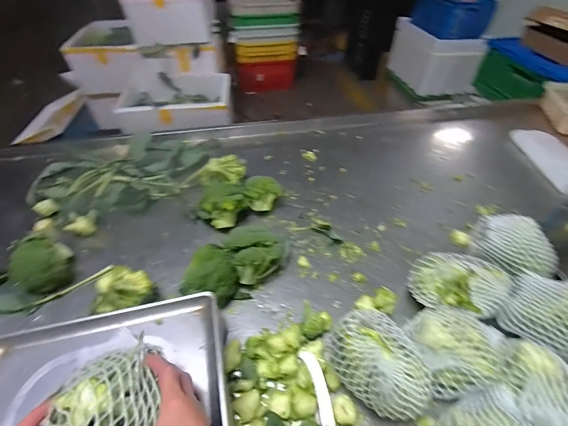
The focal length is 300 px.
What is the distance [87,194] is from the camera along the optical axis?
0.785 metres

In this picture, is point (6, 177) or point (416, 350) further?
point (6, 177)

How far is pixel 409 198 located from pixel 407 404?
0.535m

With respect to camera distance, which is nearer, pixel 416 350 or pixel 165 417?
pixel 165 417

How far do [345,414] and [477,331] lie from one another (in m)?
0.250

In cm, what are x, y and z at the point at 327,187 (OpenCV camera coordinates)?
(12.1, -7.1, 84.5)

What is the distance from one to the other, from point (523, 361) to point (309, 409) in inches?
12.90

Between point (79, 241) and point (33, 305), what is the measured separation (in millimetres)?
166

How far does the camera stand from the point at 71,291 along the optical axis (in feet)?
2.053

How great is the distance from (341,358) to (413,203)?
519mm

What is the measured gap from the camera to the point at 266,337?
1.847ft

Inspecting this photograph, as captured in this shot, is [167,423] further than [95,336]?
No

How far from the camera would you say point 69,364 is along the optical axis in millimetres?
428

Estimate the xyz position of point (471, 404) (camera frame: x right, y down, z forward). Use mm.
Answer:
(285, 292, 458)

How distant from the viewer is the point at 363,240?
0.725m

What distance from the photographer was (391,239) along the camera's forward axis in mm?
739

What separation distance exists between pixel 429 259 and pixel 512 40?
1491 mm

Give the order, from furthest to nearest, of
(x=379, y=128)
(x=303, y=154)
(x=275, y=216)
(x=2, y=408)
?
(x=379, y=128) > (x=303, y=154) > (x=275, y=216) > (x=2, y=408)

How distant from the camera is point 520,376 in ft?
1.436

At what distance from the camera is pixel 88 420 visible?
0.282m

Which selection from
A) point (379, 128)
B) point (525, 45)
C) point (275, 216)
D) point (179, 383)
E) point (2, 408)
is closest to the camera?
point (179, 383)

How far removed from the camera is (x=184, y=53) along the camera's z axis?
1722mm

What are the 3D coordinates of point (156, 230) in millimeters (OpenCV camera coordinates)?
(-313, 43, 739)
